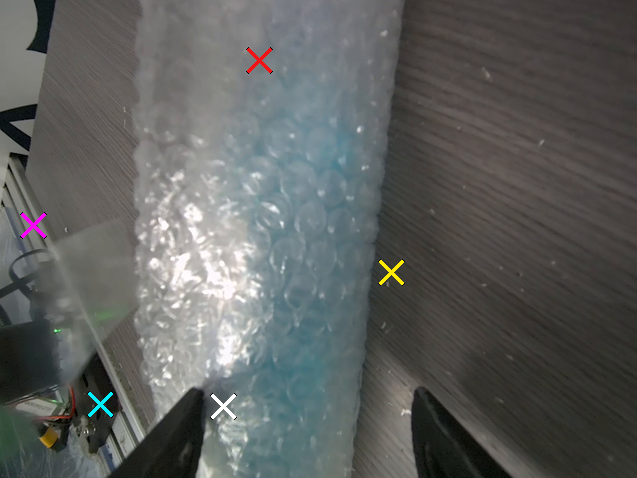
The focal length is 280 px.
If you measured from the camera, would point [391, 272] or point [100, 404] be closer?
point [391, 272]
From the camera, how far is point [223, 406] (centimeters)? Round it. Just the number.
8
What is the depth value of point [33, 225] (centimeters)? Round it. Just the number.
37
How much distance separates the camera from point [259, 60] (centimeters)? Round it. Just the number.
7
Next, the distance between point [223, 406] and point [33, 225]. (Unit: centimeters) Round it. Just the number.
46
